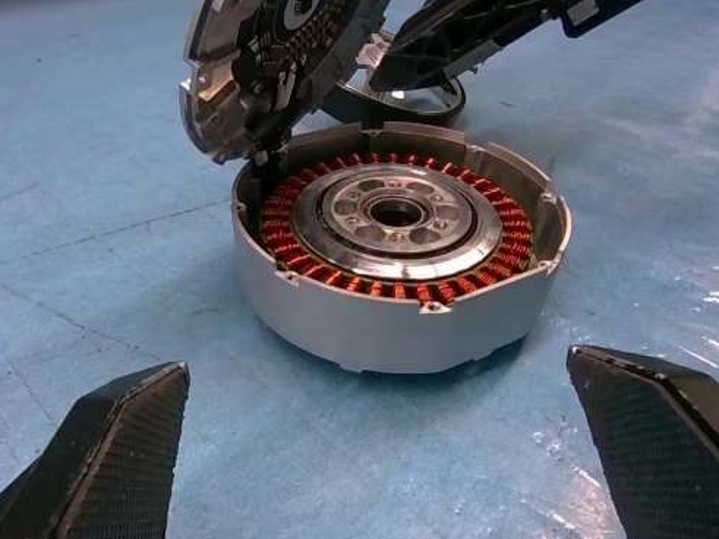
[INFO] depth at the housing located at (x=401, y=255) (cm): 15.2
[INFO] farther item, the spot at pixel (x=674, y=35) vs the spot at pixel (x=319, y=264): spot at pixel (x=674, y=35)
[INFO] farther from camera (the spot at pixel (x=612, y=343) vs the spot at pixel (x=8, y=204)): spot at pixel (x=8, y=204)
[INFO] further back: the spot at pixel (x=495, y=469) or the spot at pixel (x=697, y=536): spot at pixel (x=495, y=469)
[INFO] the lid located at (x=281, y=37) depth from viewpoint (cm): 14.9
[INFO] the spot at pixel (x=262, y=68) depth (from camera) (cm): 14.7
